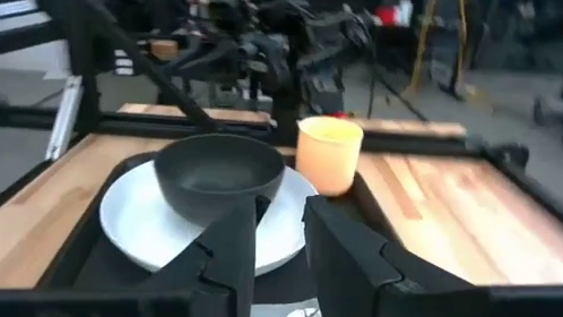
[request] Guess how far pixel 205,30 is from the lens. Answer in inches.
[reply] Approximately 19.9in.
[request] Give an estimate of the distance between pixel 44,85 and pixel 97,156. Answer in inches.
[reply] Approximately 136.1in.
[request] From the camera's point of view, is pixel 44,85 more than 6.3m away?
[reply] no
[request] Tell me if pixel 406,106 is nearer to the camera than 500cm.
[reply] yes
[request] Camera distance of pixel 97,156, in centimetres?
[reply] Around 57.1cm.
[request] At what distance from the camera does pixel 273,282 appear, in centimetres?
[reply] 36.7cm.
